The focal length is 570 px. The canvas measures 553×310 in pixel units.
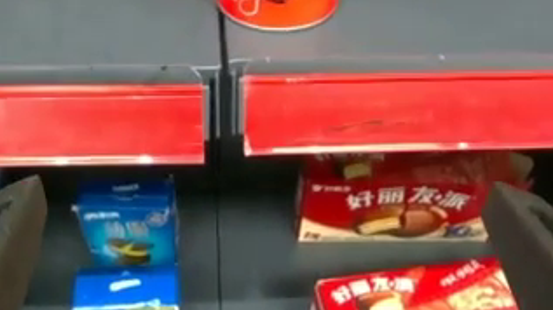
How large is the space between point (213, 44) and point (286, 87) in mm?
46

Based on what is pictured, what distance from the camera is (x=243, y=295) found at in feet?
2.121

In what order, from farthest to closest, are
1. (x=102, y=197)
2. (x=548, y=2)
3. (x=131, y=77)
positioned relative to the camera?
(x=102, y=197) > (x=548, y=2) > (x=131, y=77)

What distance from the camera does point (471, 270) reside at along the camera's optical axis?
1.837 feet

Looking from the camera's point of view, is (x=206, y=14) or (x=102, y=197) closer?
(x=206, y=14)

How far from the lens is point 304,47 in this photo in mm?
295

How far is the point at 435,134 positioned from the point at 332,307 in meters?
0.274

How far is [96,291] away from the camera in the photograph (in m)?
0.500

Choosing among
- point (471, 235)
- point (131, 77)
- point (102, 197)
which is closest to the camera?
point (131, 77)

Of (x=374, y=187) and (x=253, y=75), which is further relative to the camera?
(x=374, y=187)

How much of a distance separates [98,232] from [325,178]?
0.830 feet

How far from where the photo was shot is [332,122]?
0.293 metres

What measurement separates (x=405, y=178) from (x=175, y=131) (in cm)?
40.4

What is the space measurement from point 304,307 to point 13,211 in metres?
0.567

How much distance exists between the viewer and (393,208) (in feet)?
2.203

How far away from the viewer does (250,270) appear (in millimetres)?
668

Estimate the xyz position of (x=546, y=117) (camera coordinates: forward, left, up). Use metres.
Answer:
(0.305, -0.136, 0.018)

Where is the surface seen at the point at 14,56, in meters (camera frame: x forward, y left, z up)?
(0.280, 0.130, 0.049)

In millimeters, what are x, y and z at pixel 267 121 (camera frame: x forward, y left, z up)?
(289, 5, 17)

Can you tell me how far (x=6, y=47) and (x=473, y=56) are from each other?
0.768 ft

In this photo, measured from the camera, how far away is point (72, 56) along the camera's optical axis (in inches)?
11.10

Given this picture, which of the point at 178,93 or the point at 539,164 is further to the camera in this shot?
the point at 539,164

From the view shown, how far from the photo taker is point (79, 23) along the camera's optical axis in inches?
11.92
